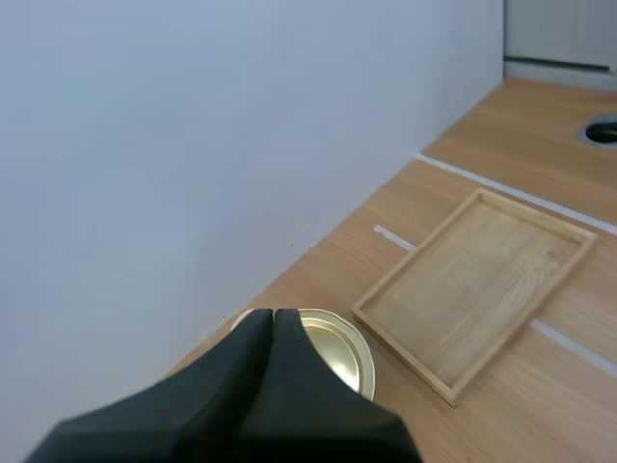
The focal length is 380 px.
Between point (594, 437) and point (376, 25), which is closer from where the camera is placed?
point (594, 437)

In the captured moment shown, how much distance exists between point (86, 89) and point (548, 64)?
28.44 inches

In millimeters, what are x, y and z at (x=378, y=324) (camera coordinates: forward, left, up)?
(486, -85, -127)

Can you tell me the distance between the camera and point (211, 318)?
21.65 inches

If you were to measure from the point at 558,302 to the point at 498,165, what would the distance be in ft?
0.870

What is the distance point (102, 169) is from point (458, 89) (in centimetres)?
56.7

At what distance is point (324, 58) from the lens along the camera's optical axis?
18.91 inches

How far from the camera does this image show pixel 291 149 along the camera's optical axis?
0.509 m

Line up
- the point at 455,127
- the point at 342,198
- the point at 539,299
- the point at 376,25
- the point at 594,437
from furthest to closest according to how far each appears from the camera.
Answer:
the point at 455,127, the point at 342,198, the point at 376,25, the point at 539,299, the point at 594,437

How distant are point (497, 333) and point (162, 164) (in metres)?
0.424

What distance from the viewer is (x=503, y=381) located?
39.1 cm

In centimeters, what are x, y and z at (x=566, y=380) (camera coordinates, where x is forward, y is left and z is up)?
(37.1, -25.2, -15.4)

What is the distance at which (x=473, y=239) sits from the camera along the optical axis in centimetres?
52.2

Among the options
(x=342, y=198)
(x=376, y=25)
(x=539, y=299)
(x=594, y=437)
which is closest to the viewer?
(x=594, y=437)

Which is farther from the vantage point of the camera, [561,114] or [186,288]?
[561,114]

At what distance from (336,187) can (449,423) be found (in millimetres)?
346

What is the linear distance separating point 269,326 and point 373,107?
1.652 ft

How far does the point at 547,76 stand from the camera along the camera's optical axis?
2.223 ft

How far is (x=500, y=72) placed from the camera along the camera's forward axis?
27.50 inches

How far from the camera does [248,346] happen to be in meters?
0.090

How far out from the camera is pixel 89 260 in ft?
1.369

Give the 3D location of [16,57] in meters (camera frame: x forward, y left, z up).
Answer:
(0.314, 0.249, 0.142)
